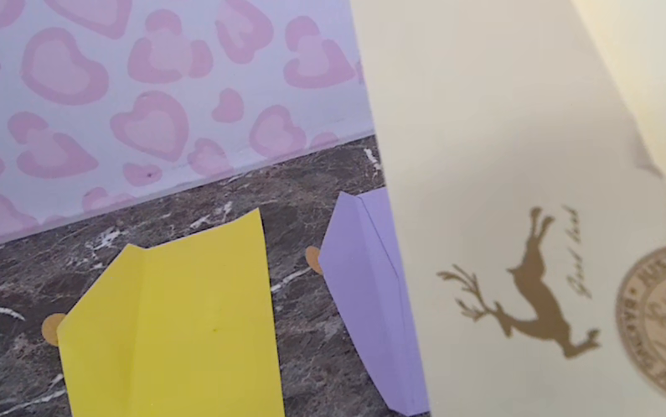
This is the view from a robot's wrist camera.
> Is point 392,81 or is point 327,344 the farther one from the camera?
point 327,344
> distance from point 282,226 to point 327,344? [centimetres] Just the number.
13.4
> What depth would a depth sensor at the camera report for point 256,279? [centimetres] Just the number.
48.6
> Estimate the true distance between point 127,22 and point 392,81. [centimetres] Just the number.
49.9
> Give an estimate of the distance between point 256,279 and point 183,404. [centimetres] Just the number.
10.8
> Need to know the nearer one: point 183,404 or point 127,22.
point 183,404
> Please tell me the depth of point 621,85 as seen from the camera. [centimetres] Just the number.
7.6
